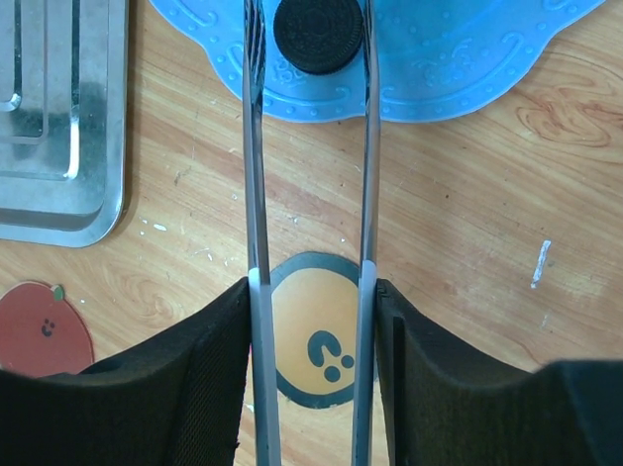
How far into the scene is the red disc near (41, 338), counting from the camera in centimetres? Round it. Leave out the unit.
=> 29
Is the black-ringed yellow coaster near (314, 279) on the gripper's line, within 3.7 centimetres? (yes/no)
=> No.
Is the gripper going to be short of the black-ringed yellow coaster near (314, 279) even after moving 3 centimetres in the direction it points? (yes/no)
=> Yes.
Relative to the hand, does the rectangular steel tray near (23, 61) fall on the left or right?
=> left
